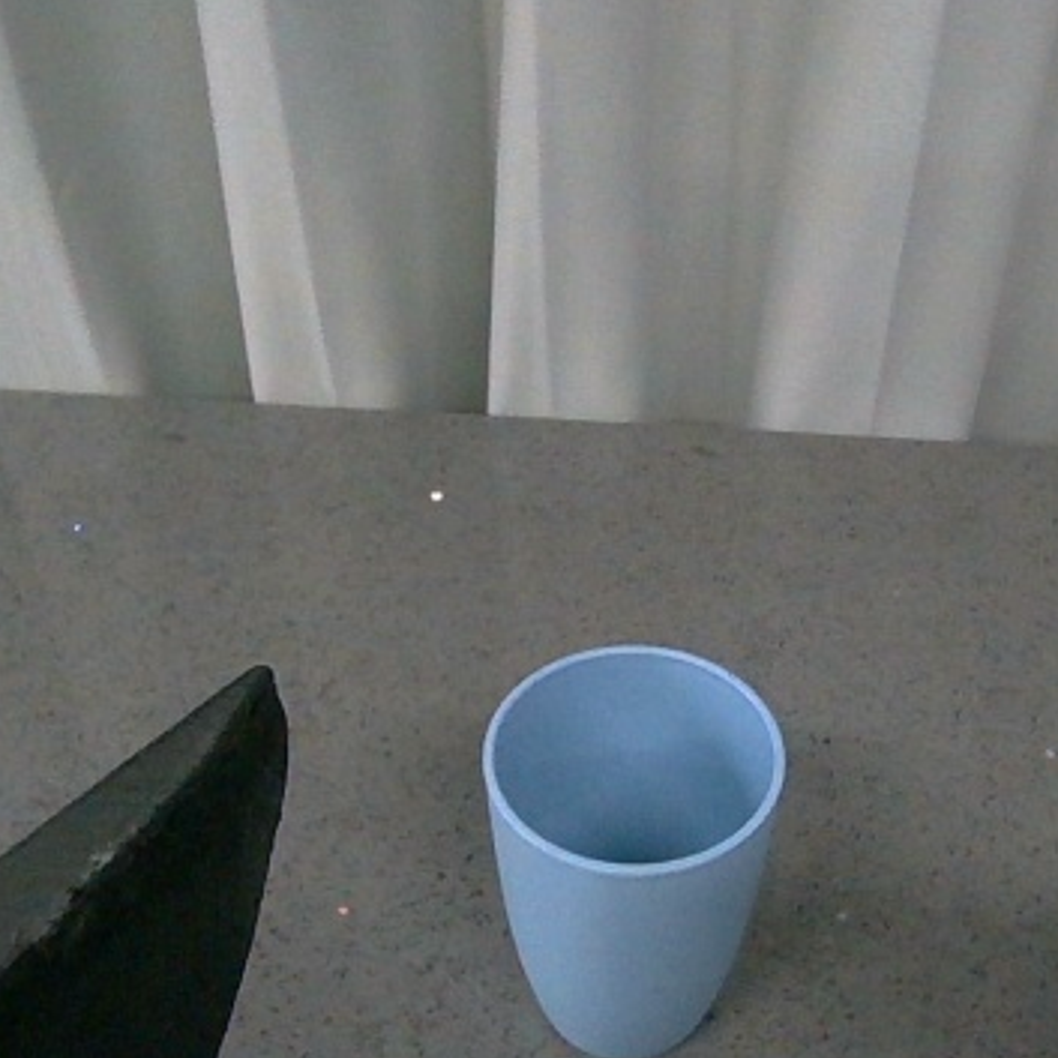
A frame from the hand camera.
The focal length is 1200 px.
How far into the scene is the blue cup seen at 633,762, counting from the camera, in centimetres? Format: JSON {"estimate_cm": 36.9}
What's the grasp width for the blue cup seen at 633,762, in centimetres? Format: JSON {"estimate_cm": 7.1}
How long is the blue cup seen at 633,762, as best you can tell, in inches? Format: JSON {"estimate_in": 4.5}
